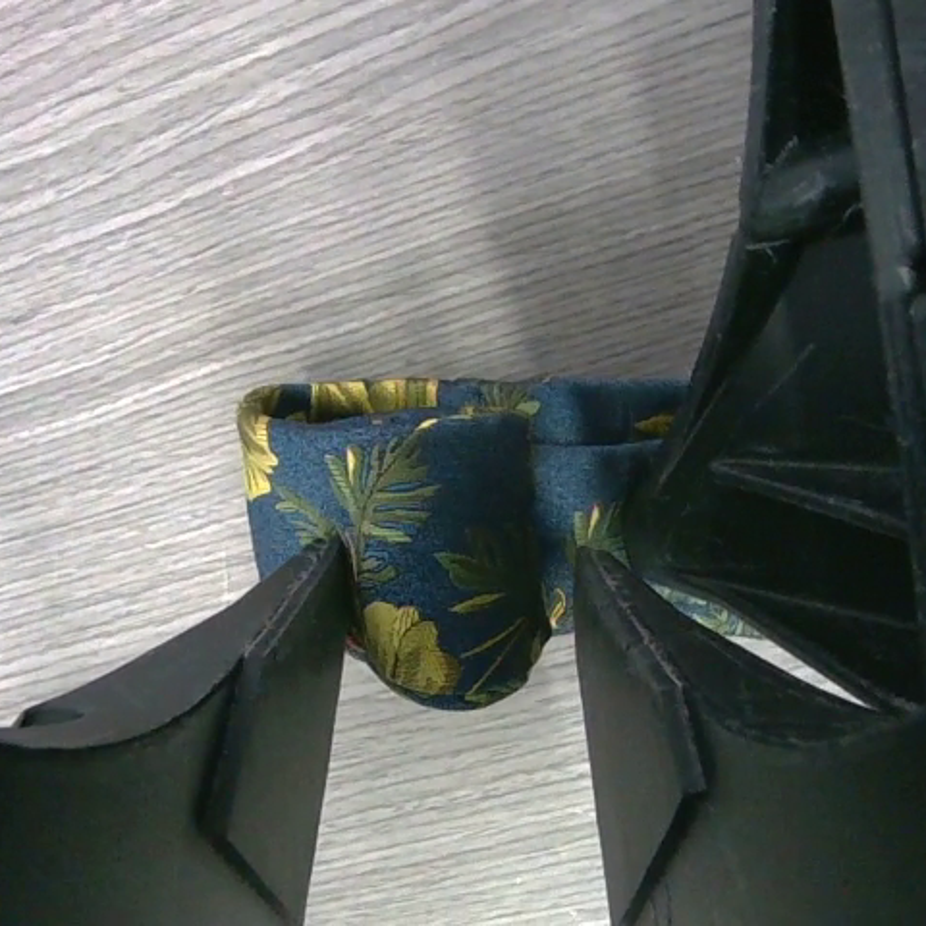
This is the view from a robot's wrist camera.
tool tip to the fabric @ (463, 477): 0.03m
